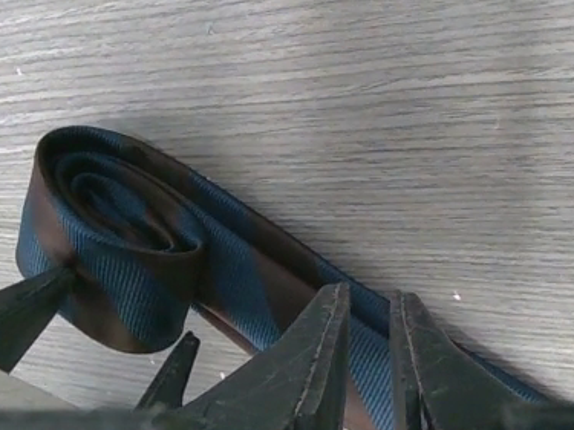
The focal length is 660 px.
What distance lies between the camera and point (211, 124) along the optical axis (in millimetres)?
242

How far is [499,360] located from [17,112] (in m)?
0.215

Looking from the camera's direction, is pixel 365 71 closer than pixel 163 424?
No

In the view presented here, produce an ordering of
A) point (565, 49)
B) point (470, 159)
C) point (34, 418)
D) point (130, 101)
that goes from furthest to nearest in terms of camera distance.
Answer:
point (130, 101)
point (470, 159)
point (565, 49)
point (34, 418)

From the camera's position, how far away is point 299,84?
8.68 inches

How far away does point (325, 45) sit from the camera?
0.213m

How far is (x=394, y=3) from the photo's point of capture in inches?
7.81

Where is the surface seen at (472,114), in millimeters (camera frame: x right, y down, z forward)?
(56, -30, 193)

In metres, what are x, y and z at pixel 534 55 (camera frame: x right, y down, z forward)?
(0.070, -0.045, 0.181)

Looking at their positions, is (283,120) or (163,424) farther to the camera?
(283,120)

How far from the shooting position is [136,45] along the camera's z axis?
0.823 feet

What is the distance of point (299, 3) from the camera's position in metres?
0.214

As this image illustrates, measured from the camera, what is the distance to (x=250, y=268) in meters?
0.231

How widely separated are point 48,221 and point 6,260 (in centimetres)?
10.7

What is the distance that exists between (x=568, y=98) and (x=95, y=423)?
0.174 m

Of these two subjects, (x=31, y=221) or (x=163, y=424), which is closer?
(x=163, y=424)

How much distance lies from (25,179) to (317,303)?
0.201 metres

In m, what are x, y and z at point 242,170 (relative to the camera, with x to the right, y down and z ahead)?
(-0.015, -0.016, 0.239)

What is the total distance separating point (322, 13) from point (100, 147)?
0.092 metres

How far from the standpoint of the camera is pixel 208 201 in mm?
241

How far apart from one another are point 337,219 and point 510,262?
0.059 metres

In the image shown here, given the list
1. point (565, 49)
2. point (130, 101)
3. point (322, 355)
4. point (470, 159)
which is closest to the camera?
point (322, 355)

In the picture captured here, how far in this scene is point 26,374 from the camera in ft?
1.062
